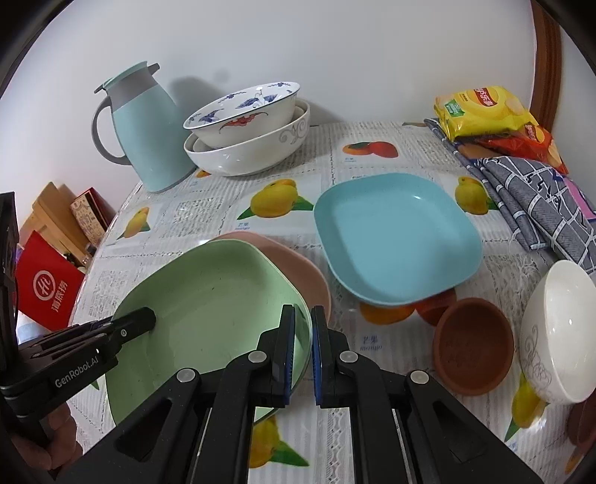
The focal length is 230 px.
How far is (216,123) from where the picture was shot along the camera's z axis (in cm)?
22.3

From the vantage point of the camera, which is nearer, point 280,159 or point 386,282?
point 386,282

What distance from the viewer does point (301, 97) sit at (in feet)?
1.16

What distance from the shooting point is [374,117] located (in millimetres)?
374

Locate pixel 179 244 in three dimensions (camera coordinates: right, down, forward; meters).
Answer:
(-0.150, -0.012, 0.251)

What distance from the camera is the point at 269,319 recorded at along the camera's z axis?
0.14 meters

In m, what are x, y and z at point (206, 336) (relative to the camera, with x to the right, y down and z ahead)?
(-0.067, 0.058, 0.143)

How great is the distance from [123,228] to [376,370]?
0.42m

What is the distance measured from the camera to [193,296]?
0.16 meters

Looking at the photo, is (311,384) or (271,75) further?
(271,75)

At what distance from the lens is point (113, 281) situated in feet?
0.78

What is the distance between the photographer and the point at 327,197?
0.720ft

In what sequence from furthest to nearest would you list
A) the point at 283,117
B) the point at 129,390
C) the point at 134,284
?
the point at 283,117 → the point at 134,284 → the point at 129,390

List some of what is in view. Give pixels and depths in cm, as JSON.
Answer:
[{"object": "green plate", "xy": [209, 298], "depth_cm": 16.0}, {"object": "pink plate", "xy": [298, 268], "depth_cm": 17.0}, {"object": "blue plate", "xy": [395, 238], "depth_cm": 20.1}]

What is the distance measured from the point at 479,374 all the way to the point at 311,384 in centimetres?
12.3

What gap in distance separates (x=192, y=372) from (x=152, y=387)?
11.0 cm

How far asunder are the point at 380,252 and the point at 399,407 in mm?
150

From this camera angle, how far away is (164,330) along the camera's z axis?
150 mm
